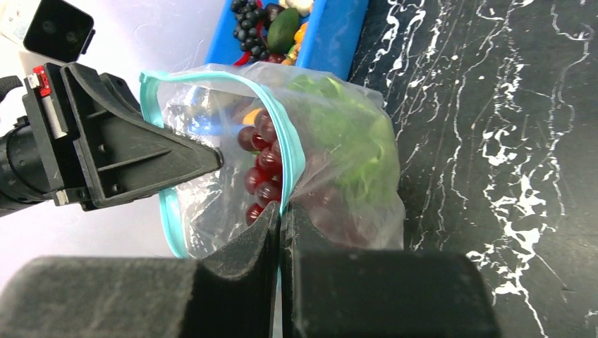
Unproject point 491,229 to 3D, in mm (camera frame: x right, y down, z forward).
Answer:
(193, 58, 304)

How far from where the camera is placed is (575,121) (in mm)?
282

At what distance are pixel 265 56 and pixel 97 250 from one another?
1.726 ft

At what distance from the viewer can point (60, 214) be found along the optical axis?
0.574 meters

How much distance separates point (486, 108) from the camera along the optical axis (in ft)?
1.113

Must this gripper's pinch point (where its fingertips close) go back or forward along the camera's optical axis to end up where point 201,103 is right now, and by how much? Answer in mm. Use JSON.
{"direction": "forward", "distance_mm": 63}

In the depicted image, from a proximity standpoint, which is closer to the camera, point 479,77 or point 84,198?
point 84,198

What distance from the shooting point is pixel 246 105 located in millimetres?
211

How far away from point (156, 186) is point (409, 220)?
281mm

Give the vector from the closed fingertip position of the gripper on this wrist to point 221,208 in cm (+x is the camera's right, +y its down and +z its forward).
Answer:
(-4.8, 0.9, 7.2)

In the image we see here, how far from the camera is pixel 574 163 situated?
0.274m

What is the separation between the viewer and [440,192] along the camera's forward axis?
1.143 ft

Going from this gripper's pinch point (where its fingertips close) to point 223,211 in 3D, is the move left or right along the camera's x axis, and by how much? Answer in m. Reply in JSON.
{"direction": "left", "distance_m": 0.046}

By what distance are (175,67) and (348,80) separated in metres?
0.404

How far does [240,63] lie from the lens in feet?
2.054

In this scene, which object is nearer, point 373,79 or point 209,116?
point 209,116

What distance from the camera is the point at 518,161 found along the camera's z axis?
0.304 metres

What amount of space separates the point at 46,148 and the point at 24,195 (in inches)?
2.27

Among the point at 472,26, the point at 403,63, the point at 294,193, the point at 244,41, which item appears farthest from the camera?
the point at 244,41

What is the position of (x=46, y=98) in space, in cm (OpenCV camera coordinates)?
(-16.7, -4.9, 19.9)

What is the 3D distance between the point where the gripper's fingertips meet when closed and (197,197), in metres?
0.097

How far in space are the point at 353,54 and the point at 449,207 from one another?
29.4 centimetres

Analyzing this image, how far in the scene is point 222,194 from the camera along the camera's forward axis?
0.730ft

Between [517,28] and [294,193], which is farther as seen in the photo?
[517,28]

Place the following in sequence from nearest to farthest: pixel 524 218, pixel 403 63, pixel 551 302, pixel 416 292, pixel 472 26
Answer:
1. pixel 416 292
2. pixel 551 302
3. pixel 524 218
4. pixel 472 26
5. pixel 403 63

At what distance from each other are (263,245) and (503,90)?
356 mm

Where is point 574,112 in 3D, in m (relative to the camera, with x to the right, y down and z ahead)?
(0.259, -0.056, 0.285)
